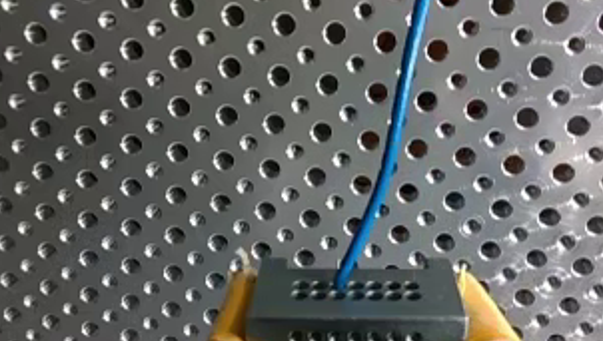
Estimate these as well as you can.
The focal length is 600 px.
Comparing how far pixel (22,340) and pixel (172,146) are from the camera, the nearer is pixel (172,146).
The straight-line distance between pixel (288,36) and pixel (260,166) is 2.2 inches.
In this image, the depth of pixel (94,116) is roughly 10.4 inches.
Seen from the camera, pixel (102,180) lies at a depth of 10.8 inches.
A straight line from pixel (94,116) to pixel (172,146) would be 1.3 inches long.
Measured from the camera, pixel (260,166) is 10.3 inches away.
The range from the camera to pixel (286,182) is 10.3 inches.
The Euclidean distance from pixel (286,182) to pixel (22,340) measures 6.5 inches.
